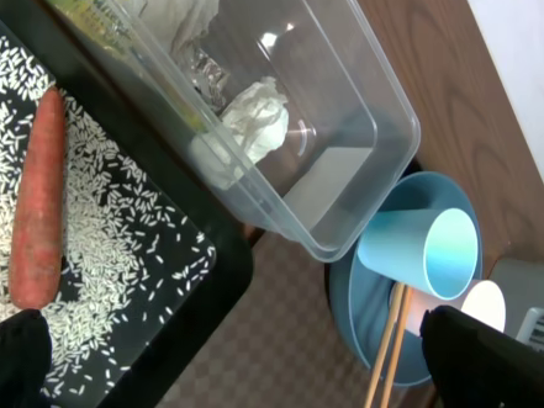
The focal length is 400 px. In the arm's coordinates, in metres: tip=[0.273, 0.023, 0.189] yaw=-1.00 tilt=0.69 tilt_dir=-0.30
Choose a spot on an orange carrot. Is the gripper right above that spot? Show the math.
Orange carrot: at (35, 265)
Where the gripper would land: (72, 228)
Error right in the image ~ -0.025 m
Error up in the image ~ -0.016 m
Image right, in the arm's axes = (cos(yaw), sin(yaw)) = (cos(-1.00), sin(-1.00)) = (0.540, -0.841)
Image up, in the arm's axes = (-sin(yaw), cos(yaw)) = (0.841, 0.540)
Move = error right * image right + error up * image up = -0.025 * (0.540, -0.841) + (-0.016) * (0.841, 0.540) = (-0.027, 0.012) m
New position = tip + move = (0.273, 0.023) + (-0.027, 0.012) = (0.246, 0.035) m
Distance to move = sqrt((-0.027)**2 + 0.012**2) = 0.030 m
Lined up (within 0.02 m)? 0.030 >= 0.02, so no
